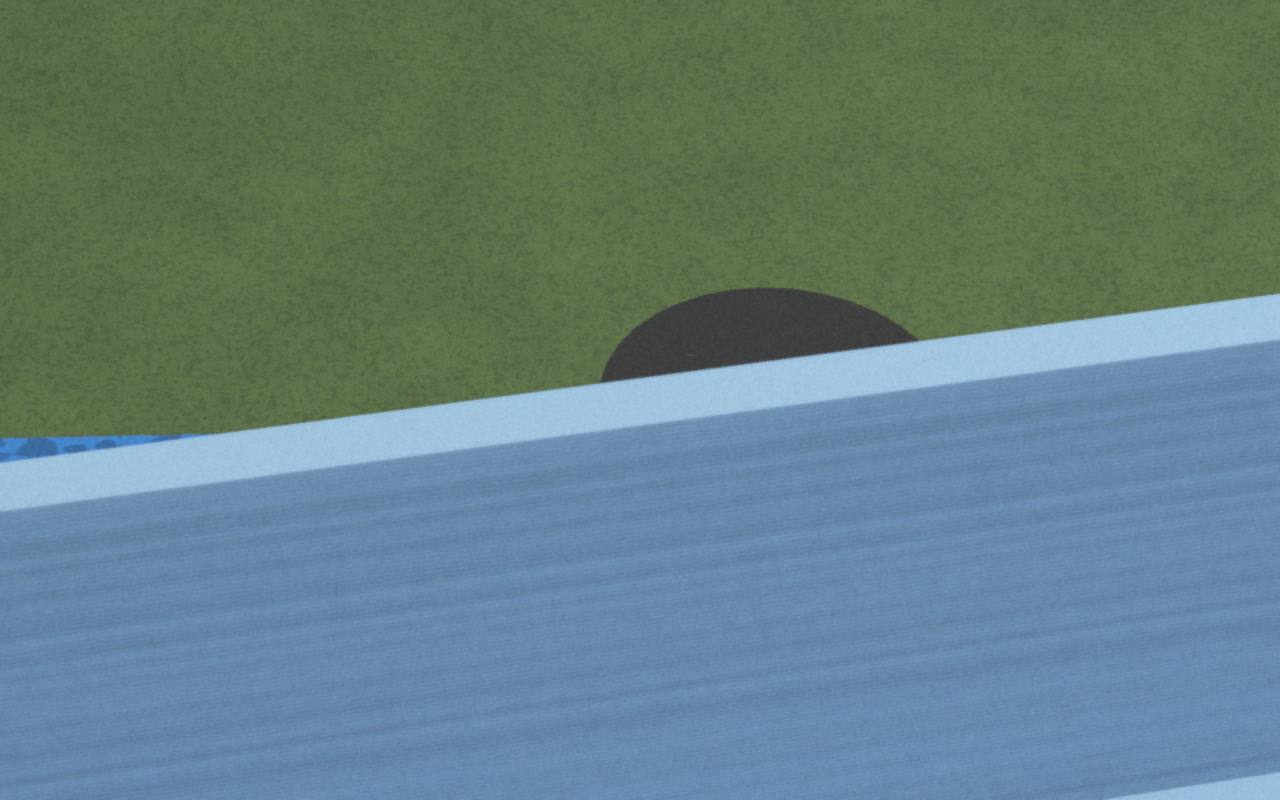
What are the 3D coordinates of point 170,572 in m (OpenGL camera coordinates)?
(-0.051, -0.019, -0.452)

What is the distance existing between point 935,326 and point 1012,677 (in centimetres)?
144.7

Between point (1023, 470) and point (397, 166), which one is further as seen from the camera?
point (397, 166)

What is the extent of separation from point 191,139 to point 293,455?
1.599 m

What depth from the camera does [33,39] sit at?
6.862 ft

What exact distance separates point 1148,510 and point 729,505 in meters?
0.052

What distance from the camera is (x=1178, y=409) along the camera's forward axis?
1.548 feet

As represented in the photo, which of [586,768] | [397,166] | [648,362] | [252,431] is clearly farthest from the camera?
[397,166]

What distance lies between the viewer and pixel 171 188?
2002 mm

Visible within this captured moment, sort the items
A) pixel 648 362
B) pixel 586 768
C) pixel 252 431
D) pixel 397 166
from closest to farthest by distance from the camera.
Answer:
pixel 252 431
pixel 586 768
pixel 648 362
pixel 397 166

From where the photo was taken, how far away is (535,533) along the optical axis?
46.1cm

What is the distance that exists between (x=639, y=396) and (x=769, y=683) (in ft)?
0.151

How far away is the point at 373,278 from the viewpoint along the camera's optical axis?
1.953 meters

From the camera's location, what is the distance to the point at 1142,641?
496 millimetres

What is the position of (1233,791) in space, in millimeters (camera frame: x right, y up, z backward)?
(74, -49, -514)

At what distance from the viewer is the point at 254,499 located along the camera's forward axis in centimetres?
44.8

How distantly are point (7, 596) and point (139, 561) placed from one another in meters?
0.015

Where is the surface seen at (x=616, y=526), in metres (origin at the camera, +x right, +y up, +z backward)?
(-0.003, -0.014, -0.463)

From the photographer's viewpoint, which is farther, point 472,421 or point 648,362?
point 648,362

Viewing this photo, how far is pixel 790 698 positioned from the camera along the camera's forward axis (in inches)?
19.21

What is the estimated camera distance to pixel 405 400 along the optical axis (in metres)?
1.887

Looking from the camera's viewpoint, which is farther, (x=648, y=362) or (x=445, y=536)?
(x=648, y=362)

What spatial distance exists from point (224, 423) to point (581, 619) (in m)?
1.412
